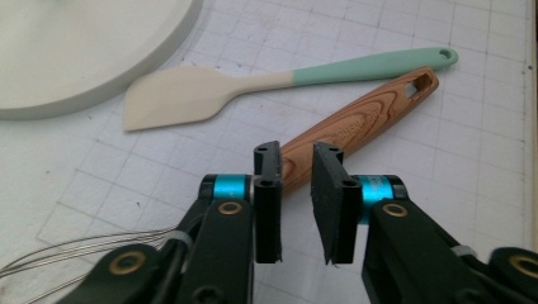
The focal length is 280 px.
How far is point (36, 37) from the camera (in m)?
0.178
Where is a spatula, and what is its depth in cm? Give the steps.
Pixel: (178, 95)
Edge pixels: (125, 103), (456, 56)
Apparent span = √((456 − 125)² + (103 − 56)²) = 334 px
True span ≈ 20.7 cm
Depth = focal length × true span / apparent span = 280 × 20.7 / 334 = 17.4 cm
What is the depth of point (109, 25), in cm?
18.0
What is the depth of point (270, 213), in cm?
7.6
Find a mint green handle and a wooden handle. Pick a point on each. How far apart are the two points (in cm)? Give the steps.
Mint green handle: at (387, 65), depth ≈ 16.8 cm
Wooden handle: at (353, 126), depth ≈ 14.0 cm
Gap across the image ≈ 5.0 cm
Depth gap = 16.8 − 14.0 = 2.8 cm
Total distance = √(gap across the image² + depth gap²) = √(5.0² + 2.8²) = 5.7 cm
